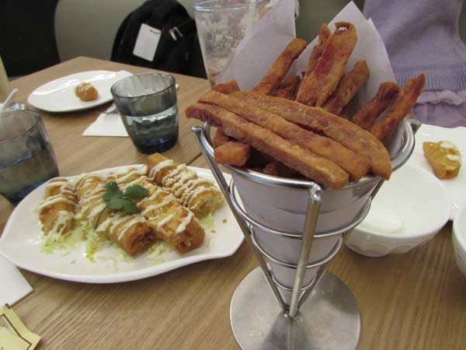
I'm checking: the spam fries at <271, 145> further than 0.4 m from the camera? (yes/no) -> No
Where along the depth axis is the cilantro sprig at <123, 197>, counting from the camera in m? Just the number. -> 0.438
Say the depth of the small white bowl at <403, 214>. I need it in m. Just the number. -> 0.387
